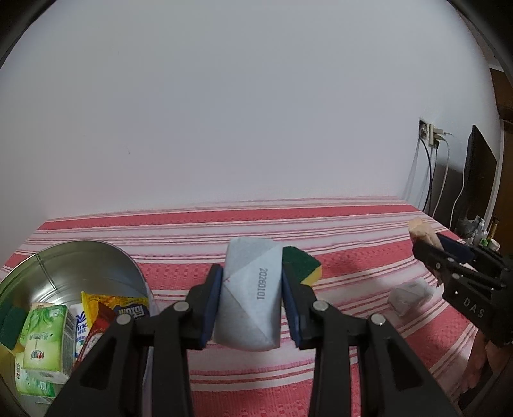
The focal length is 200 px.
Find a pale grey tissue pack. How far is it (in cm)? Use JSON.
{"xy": [248, 295], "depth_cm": 9.8}
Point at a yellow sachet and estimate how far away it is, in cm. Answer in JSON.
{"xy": [96, 305], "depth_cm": 13.1}
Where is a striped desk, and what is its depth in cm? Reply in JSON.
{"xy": [353, 257], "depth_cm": 28.2}
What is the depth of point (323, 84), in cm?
37.0
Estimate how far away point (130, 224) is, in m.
0.37
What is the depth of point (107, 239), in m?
0.31
